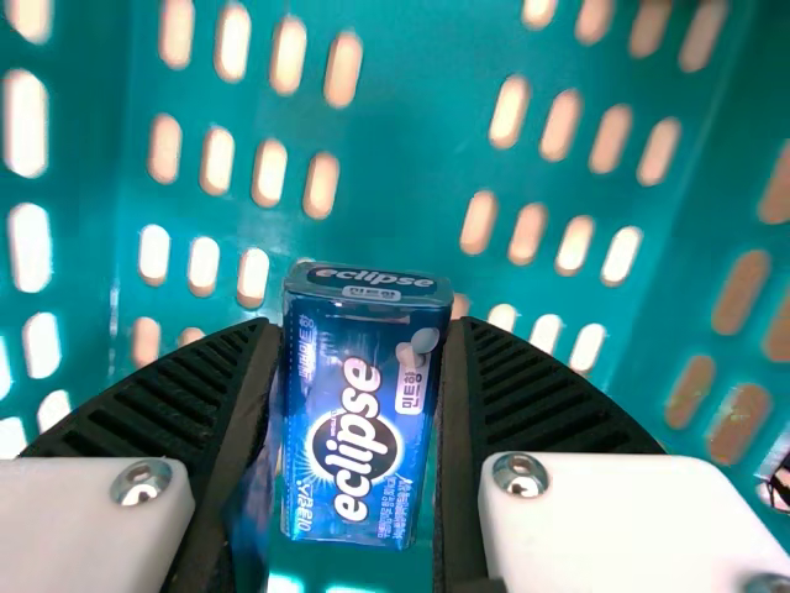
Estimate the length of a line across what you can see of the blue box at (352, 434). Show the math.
Real size ~ 7.4 cm
Endpoints: (342, 541), (370, 270)
Size in pixels = sqrt((370 - 342)**2 + (541 - 270)**2) = 272 px
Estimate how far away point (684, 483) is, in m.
0.064
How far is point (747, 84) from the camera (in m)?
0.148
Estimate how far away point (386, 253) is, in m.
0.172
